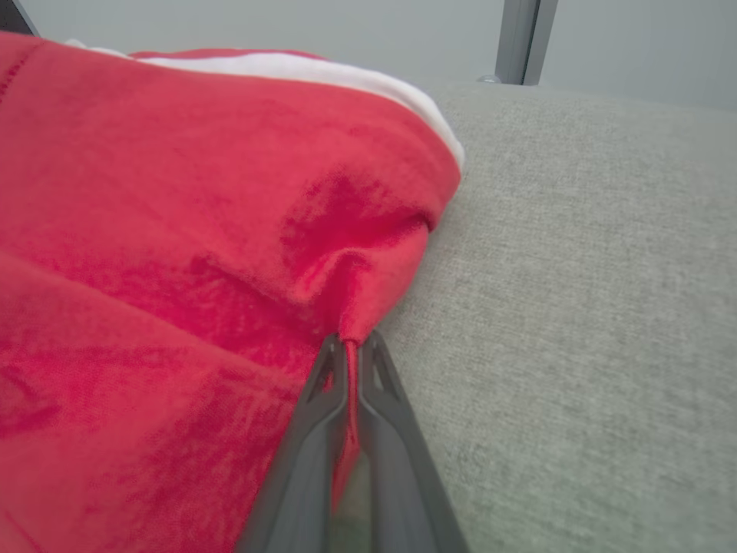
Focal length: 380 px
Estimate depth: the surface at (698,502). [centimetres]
About 7.9 cm from the camera.
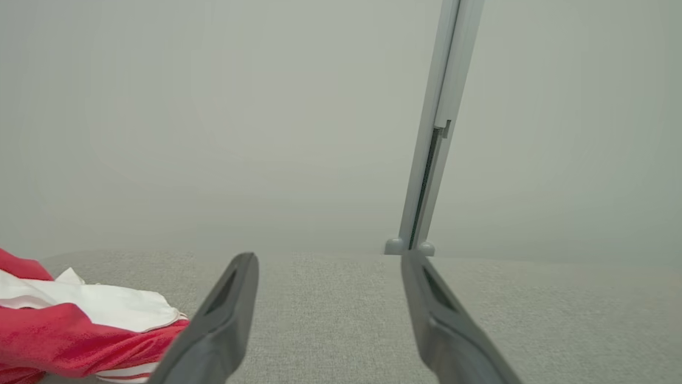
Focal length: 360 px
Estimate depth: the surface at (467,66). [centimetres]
About 69.1 cm from the camera.
